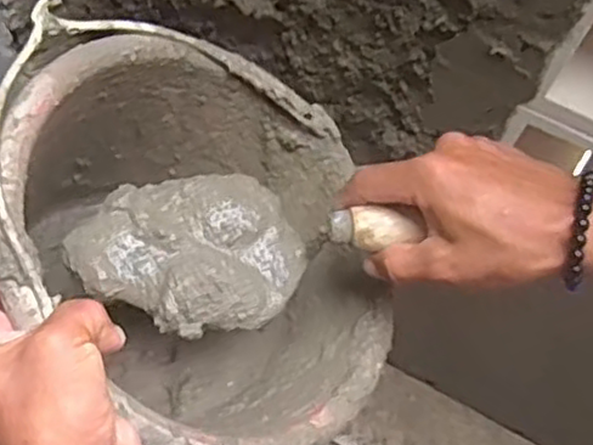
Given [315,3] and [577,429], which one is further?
[577,429]

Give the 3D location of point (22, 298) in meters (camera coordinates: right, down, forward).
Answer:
(-0.126, 0.035, 0.349)

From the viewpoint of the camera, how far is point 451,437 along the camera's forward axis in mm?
1384

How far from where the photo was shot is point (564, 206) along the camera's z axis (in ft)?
1.287

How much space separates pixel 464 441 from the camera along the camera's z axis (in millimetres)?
1384

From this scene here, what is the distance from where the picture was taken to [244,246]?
0.450 metres

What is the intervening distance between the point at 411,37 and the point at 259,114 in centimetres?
31.3

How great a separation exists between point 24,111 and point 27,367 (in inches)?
5.50

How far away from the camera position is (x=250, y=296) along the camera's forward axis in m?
0.437

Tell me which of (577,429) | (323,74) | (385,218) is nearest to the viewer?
(385,218)

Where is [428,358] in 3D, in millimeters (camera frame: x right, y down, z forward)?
(245, 253, 1453)

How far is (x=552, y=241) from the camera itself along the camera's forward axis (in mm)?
383

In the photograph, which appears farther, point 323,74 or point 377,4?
point 323,74

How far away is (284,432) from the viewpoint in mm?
412

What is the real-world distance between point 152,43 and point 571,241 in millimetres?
254

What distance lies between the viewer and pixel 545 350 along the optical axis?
1.366m

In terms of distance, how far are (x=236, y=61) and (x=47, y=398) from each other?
25.4cm

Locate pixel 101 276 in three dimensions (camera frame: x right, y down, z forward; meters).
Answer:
(-0.109, 0.030, 0.425)

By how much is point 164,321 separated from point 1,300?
9.8 centimetres

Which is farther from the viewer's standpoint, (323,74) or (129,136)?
(323,74)

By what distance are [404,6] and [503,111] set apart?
14.7 cm

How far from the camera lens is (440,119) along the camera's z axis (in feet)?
2.754

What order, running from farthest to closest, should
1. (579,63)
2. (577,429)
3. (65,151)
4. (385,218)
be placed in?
(577,429), (579,63), (65,151), (385,218)
